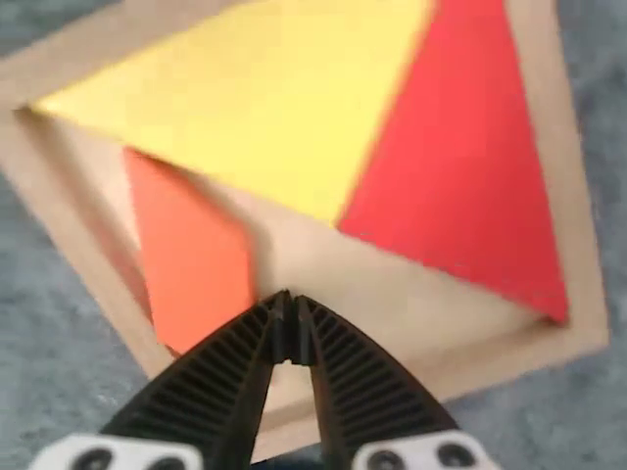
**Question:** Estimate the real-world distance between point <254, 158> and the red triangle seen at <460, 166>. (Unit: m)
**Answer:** 0.054 metres

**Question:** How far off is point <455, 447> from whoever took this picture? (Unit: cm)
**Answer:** 7.5 centimetres

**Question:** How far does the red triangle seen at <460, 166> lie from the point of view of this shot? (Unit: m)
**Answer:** 0.116 metres

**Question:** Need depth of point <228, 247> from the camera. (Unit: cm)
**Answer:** 11.9 centimetres

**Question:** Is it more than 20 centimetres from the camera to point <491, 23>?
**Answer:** No

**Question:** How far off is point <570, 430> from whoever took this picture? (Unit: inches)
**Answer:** 6.0 inches

